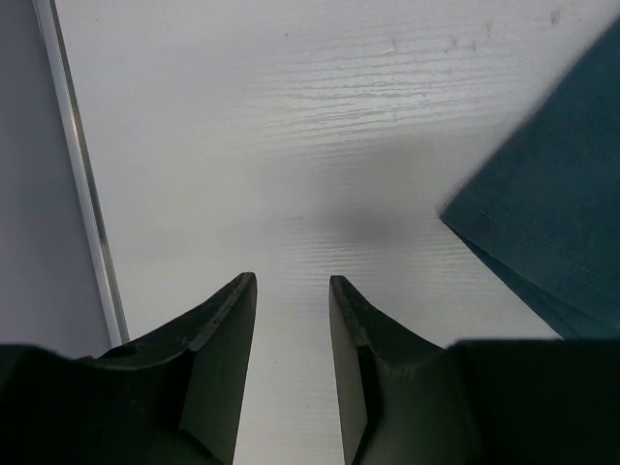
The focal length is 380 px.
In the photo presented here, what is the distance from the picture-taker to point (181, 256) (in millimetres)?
254

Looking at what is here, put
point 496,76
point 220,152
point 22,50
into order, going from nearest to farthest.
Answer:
point 496,76 → point 220,152 → point 22,50

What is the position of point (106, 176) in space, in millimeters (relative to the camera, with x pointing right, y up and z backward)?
(-134, 41, -251)

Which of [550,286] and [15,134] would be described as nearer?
[550,286]

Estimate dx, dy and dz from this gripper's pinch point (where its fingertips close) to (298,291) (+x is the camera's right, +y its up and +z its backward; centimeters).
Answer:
(0.1, -1.7, -9.3)

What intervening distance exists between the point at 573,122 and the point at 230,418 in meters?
0.206

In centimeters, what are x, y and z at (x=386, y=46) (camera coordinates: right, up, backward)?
(4.2, 10.1, -19.8)

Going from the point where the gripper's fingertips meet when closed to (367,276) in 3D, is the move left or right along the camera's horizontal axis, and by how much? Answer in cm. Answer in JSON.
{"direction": "right", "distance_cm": 4.3}

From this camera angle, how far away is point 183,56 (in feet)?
0.725

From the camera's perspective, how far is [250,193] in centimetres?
23.3

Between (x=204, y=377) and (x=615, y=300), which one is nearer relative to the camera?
(x=204, y=377)

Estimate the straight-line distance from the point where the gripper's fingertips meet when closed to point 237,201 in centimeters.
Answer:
10.2

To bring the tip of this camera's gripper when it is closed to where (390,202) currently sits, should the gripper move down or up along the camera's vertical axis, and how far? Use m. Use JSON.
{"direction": "up", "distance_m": 0.037}

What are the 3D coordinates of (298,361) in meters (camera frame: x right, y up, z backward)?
(-0.005, -0.083, -0.255)

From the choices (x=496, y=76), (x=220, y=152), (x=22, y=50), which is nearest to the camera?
(x=496, y=76)

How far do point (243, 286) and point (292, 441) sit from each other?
0.641 ft

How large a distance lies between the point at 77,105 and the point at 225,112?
10.4 centimetres

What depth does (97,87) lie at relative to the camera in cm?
23.7

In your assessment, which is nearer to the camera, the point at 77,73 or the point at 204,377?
the point at 204,377

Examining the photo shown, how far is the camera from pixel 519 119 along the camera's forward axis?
7.59 inches

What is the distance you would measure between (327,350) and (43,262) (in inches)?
8.45

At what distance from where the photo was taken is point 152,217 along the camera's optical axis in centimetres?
25.1

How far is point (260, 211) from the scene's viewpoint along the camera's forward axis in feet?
0.770

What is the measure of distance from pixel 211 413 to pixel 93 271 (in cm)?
25.1

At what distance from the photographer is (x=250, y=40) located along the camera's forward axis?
0.211 m

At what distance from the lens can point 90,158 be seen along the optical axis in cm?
25.0

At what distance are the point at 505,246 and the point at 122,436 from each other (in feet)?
0.686
